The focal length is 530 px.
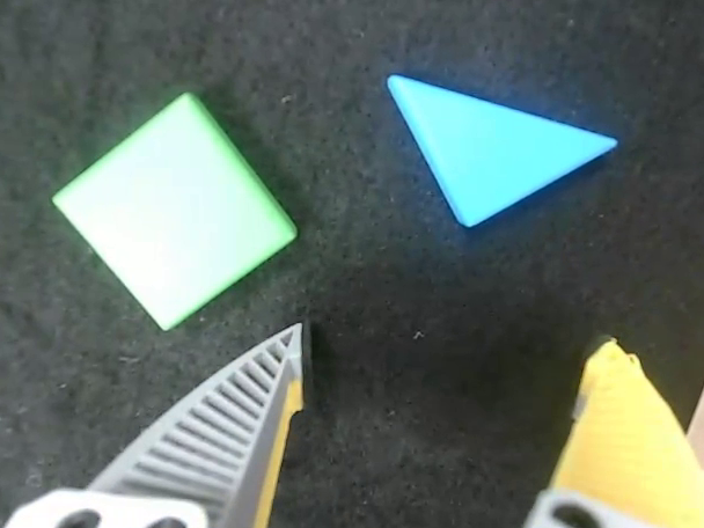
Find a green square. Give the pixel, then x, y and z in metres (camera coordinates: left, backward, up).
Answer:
(173,210), at (0.036, -0.105, 0.011)

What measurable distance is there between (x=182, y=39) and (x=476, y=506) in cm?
12.9

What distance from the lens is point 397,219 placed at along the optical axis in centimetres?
11.7

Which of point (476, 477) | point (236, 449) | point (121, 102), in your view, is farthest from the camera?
point (476, 477)

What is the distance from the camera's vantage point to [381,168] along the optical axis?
0.376ft

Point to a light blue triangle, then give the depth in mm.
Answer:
[492, 146], 106 mm

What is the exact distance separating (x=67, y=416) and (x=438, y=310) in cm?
9.1

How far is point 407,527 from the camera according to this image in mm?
136

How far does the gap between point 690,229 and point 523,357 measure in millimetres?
47

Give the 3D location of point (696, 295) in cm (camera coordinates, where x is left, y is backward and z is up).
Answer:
(-8.0, -12.5, -0.7)

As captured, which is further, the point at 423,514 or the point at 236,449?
the point at 423,514

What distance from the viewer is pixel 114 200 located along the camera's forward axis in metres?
0.104

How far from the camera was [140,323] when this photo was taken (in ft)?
0.394

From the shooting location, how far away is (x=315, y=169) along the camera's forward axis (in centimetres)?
11.4

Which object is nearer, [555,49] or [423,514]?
[555,49]

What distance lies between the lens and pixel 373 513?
5.32 inches

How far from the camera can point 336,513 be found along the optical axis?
13.4 centimetres

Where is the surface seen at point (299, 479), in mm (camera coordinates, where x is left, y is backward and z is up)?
(13, -132, -54)

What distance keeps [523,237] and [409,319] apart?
0.104 feet
